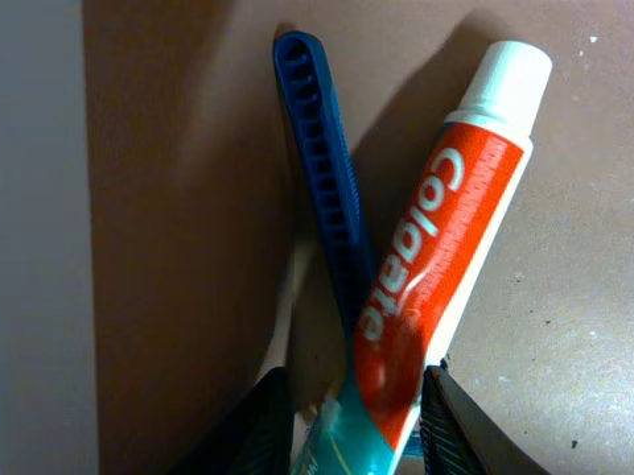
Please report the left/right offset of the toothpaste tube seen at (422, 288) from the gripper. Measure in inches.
Right by 0.6 inches
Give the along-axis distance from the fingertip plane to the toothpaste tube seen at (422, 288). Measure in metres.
About 0.008 metres
